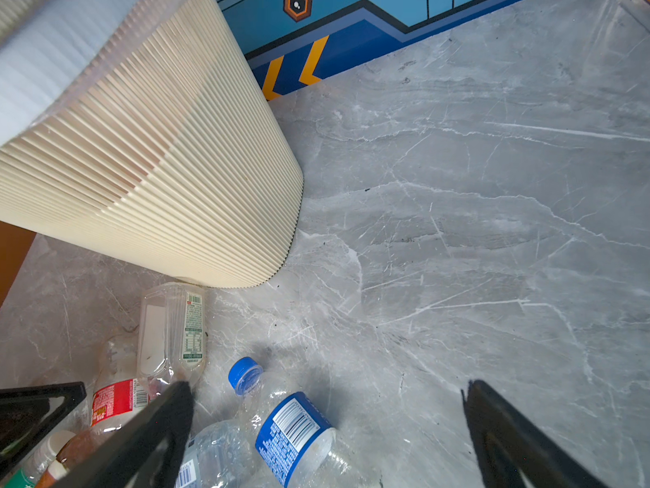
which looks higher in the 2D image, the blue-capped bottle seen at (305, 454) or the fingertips the fingertips
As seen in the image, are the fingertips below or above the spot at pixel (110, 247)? below
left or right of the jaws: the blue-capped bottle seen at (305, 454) left
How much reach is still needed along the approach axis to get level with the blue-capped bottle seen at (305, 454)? 6 cm
